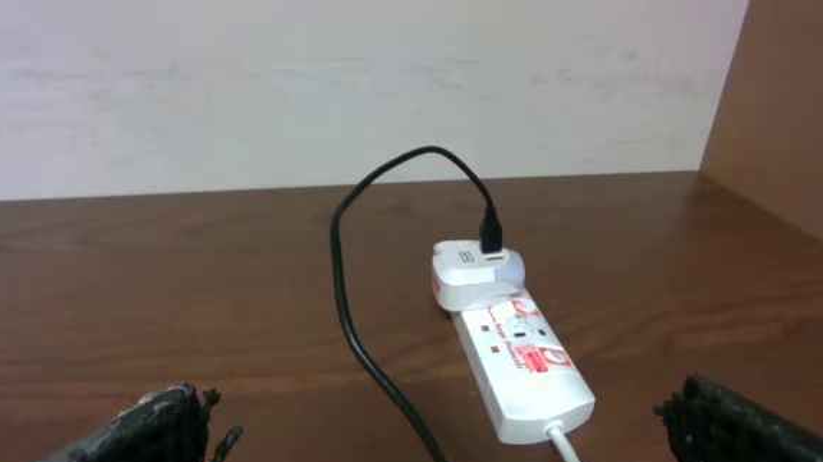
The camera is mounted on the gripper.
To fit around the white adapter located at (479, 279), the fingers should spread 0.070 m.
